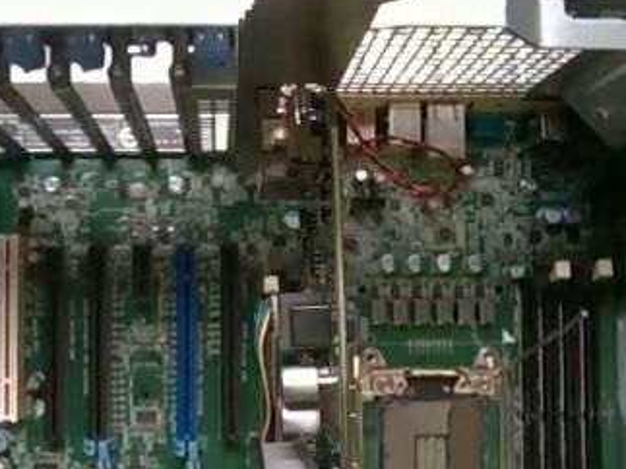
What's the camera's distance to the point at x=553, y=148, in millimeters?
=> 387 mm
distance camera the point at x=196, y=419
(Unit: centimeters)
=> 35.0 cm
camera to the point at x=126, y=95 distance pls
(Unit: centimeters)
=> 26.8 cm
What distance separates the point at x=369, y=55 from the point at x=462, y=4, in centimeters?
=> 7.0 cm
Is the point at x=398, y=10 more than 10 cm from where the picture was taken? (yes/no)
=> yes
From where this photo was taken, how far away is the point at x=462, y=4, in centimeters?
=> 22.8 cm
